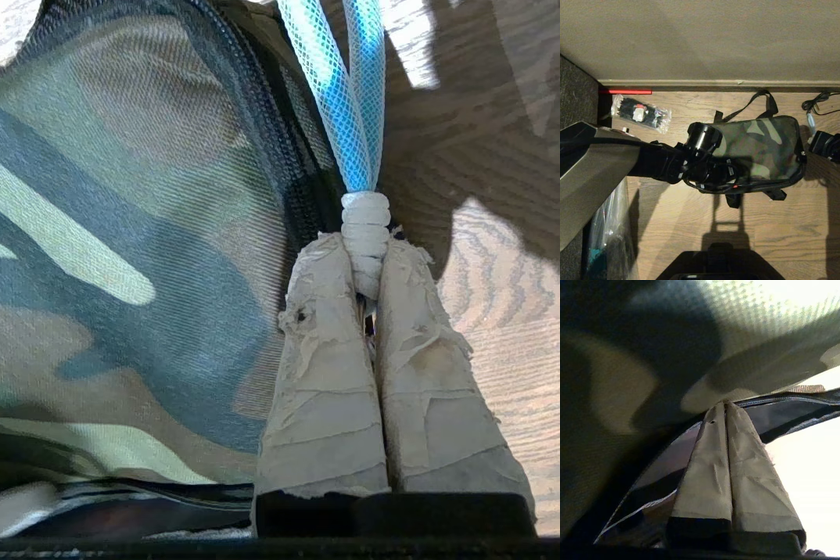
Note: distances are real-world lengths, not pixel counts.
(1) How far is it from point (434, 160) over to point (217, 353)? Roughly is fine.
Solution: 203 millimetres
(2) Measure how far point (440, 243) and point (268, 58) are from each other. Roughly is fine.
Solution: 236 millimetres
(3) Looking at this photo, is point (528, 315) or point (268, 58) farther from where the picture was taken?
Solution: Point (528, 315)
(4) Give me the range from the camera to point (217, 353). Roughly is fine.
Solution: 163 millimetres
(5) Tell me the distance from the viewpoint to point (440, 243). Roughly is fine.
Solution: 325 millimetres
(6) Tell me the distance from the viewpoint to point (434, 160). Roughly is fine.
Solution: 301 millimetres
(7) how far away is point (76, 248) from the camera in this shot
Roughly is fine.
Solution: 157 millimetres
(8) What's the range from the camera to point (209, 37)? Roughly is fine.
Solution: 112 millimetres
